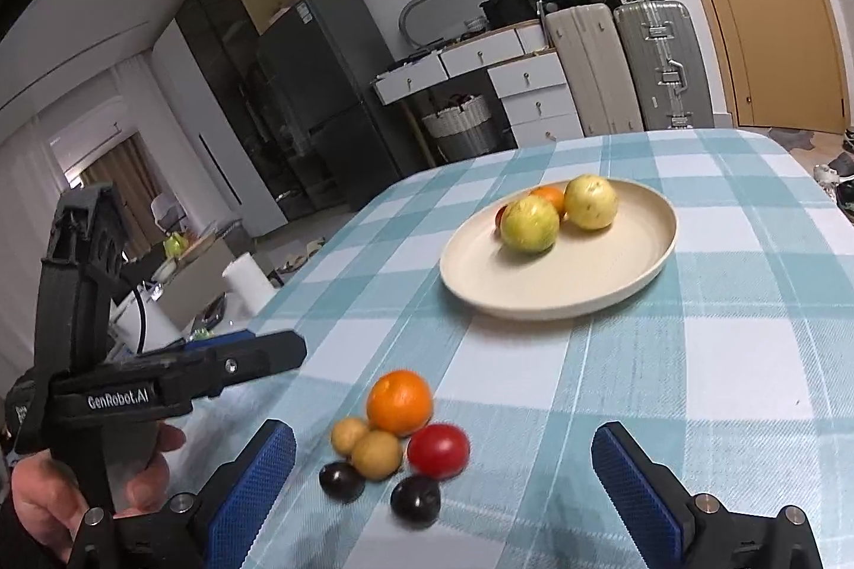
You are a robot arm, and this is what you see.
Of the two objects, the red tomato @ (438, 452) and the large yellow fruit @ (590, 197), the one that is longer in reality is the large yellow fruit.
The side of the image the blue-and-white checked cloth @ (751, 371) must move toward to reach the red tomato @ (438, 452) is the left.
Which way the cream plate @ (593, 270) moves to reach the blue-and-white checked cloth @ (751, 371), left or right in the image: right.
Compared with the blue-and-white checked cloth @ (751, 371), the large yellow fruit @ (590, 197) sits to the left in the photo.
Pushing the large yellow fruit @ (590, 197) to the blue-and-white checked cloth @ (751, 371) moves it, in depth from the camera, closer
